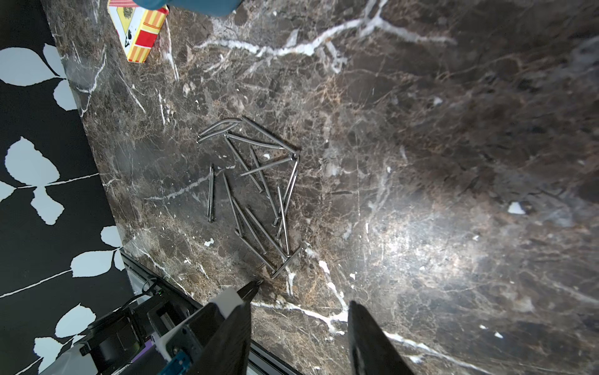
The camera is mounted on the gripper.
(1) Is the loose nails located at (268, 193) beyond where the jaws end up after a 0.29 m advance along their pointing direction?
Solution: nope
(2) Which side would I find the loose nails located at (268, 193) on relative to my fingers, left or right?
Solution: left
